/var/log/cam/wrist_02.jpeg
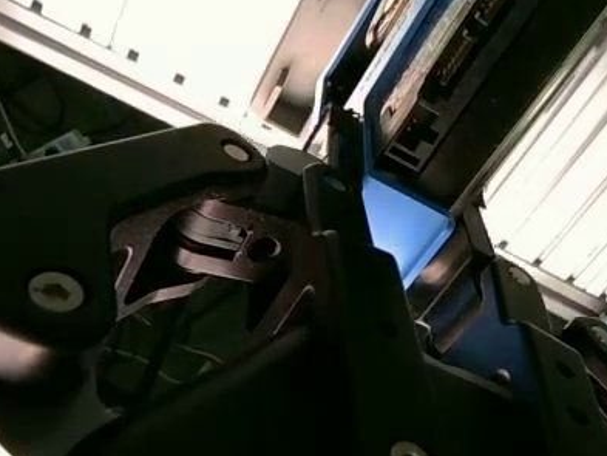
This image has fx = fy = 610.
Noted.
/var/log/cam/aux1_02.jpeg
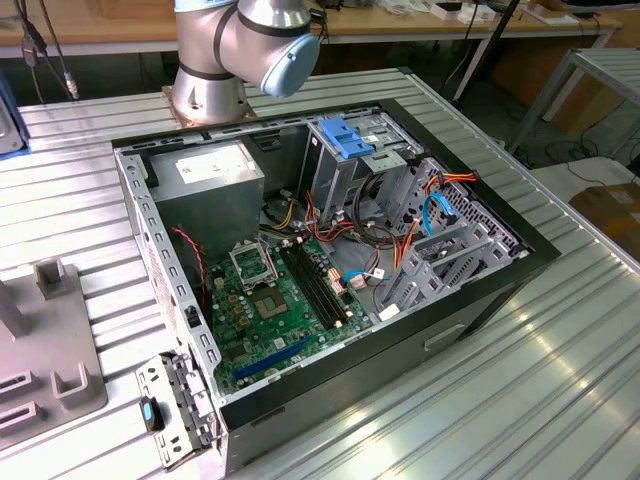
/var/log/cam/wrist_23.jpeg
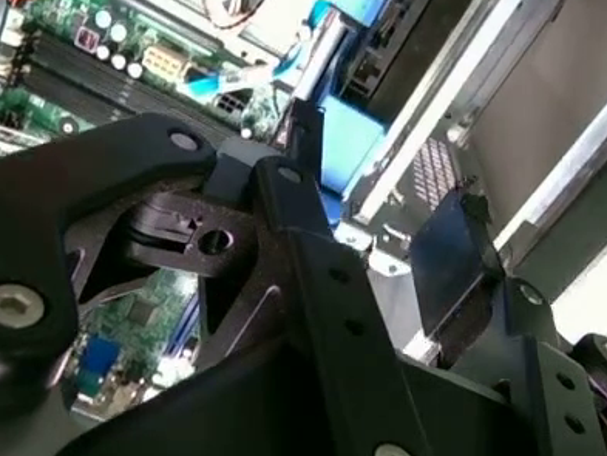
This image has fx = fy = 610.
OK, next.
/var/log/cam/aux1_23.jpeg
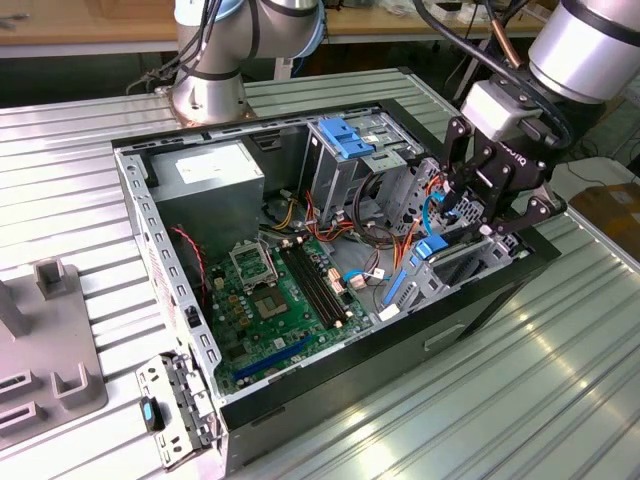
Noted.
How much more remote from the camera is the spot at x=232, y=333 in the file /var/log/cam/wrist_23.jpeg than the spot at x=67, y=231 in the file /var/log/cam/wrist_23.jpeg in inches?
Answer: 1.0
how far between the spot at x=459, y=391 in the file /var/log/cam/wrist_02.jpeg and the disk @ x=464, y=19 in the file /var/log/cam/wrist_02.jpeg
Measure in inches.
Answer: 3.0
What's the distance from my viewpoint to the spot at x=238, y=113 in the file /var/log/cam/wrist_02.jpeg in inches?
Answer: 19.9
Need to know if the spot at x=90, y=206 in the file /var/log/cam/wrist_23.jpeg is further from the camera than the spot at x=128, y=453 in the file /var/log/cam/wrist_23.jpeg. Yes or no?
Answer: yes
